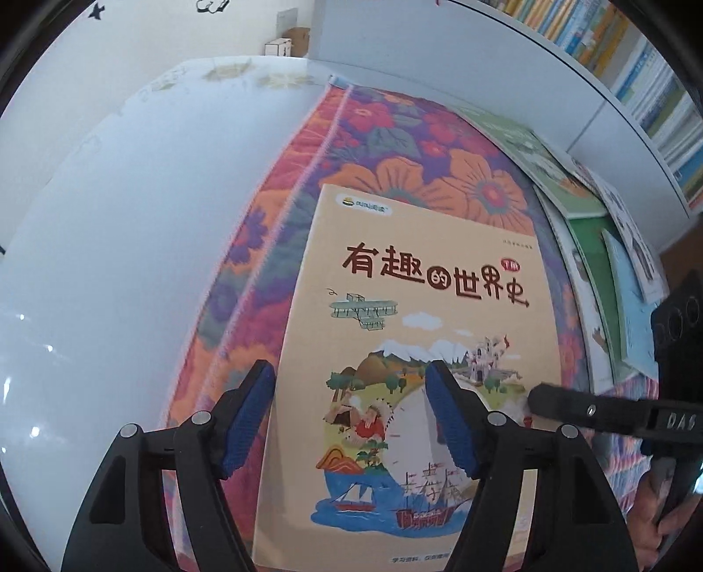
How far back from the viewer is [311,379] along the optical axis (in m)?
0.12

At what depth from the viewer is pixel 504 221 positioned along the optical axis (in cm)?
19.4

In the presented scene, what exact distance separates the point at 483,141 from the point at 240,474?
363 mm

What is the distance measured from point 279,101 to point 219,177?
0.451 ft

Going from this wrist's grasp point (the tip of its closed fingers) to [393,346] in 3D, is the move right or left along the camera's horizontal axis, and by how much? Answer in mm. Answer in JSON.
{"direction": "right", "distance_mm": 22}

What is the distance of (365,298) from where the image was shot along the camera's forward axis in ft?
0.47

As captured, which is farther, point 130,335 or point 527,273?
point 527,273

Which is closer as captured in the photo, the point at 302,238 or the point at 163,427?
the point at 163,427

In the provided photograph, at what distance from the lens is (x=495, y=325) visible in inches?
5.91

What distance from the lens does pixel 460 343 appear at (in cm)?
14.0

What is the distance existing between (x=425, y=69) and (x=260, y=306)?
1.395ft

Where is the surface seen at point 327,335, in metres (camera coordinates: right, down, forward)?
(-0.011, 0.020, 0.132)

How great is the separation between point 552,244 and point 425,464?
0.725 feet

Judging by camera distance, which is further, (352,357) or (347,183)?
(347,183)

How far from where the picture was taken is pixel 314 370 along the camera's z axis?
4.87 inches

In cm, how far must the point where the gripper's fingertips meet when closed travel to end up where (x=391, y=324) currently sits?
3.1

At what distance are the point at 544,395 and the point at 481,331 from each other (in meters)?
0.06

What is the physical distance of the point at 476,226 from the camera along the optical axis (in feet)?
0.60

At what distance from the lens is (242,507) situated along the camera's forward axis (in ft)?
0.30

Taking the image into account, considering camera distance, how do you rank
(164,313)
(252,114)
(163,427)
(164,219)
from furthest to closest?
(252,114) → (164,219) → (164,313) → (163,427)

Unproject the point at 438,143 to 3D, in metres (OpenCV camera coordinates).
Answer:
(0.086, -0.146, 0.222)

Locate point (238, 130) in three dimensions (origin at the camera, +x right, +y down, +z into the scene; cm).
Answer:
(-10.2, -15.1, 20.1)

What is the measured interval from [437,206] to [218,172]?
0.17 metres

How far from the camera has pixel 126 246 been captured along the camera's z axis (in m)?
0.14

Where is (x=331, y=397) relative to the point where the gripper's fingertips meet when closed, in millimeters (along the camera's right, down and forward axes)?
(-8, 13, -11)

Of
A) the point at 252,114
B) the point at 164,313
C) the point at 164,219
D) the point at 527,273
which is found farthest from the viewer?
the point at 252,114

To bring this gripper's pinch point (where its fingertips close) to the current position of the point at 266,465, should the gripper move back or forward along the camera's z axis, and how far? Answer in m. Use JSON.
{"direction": "back", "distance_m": 0.029}
